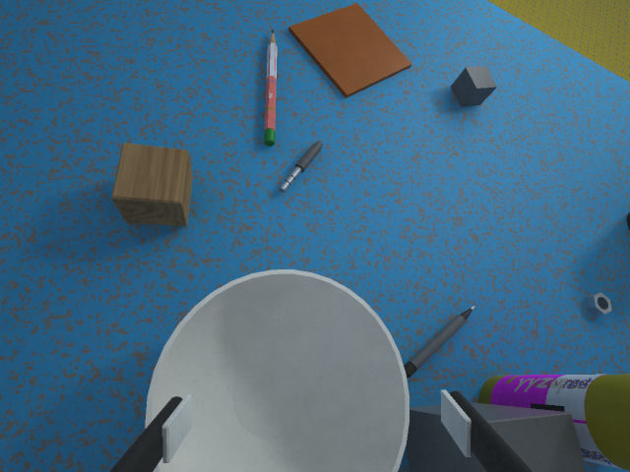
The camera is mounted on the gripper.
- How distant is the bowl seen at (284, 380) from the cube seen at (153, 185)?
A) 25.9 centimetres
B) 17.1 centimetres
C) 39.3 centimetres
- B) 17.1 centimetres
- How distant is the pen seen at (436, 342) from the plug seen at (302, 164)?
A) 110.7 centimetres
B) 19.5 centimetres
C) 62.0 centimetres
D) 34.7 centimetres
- B) 19.5 centimetres
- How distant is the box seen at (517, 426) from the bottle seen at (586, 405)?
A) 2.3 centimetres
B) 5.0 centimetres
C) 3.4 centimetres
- B) 5.0 centimetres
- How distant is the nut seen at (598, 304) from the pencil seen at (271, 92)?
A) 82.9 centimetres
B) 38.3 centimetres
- B) 38.3 centimetres
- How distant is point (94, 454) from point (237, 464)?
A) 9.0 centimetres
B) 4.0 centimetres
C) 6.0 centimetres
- A) 9.0 centimetres
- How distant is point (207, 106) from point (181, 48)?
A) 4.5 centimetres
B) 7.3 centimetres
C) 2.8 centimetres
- B) 7.3 centimetres
